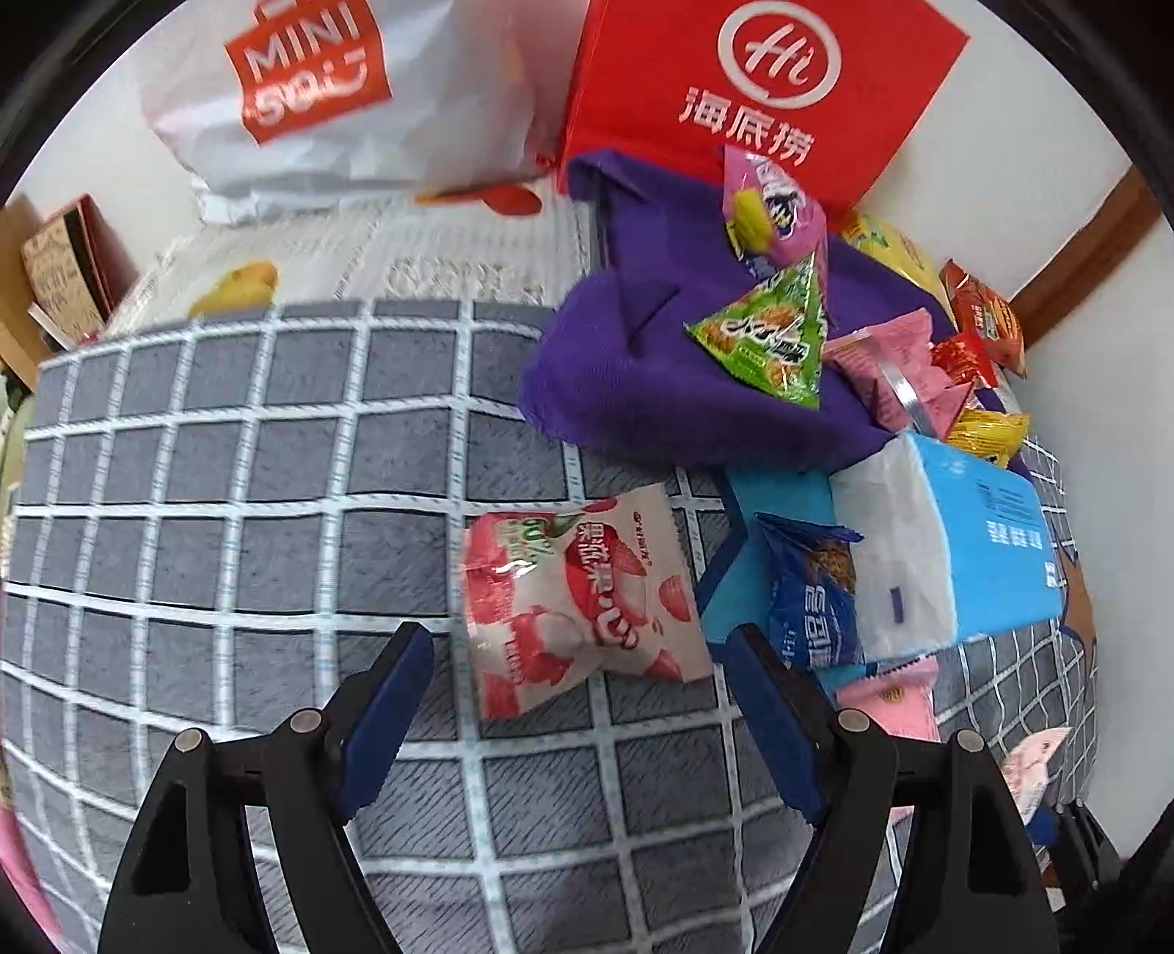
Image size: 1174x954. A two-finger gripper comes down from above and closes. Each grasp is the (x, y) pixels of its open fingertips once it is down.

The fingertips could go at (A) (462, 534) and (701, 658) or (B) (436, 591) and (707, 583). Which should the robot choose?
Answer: B

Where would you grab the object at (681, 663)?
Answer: [[437, 610], [706, 573]]

